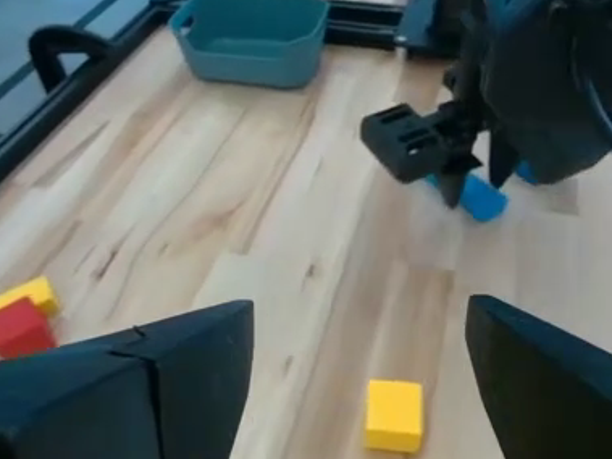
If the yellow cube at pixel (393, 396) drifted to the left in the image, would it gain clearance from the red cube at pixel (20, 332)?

no

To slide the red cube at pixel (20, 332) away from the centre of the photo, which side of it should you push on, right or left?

right

